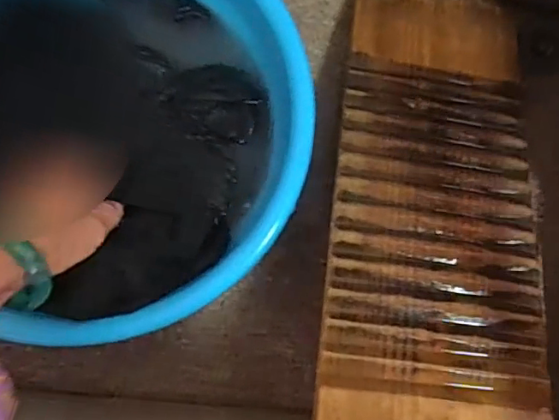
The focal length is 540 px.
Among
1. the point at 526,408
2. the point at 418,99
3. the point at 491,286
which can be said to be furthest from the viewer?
the point at 418,99

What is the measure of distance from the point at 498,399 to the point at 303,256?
0.240 m

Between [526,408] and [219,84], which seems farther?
[219,84]

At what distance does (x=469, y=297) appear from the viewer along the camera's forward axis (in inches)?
15.92

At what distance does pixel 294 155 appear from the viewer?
0.440m

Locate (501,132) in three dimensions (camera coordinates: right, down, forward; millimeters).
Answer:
(203, -71, 461)

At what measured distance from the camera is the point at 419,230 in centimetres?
42.9

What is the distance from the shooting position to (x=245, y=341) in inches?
21.58

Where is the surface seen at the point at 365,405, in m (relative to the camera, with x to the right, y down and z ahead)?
(0.062, 0.135, 0.367)

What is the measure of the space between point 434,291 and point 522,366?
0.279 feet

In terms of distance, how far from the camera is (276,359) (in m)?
0.552

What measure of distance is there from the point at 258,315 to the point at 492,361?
24.3 cm

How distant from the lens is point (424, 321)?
0.393m

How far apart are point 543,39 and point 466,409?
0.393 meters

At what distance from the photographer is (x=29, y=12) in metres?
0.460

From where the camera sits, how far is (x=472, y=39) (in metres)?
0.515

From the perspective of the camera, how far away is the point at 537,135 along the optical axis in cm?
55.7

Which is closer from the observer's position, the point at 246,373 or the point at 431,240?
the point at 431,240

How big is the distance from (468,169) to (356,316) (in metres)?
0.166

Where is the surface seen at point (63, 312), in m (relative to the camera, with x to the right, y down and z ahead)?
(-0.154, 0.075, 0.425)

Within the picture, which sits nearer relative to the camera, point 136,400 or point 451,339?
point 451,339

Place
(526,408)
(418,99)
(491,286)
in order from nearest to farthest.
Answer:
(526,408)
(491,286)
(418,99)

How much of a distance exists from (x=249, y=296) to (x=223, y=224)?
102 millimetres
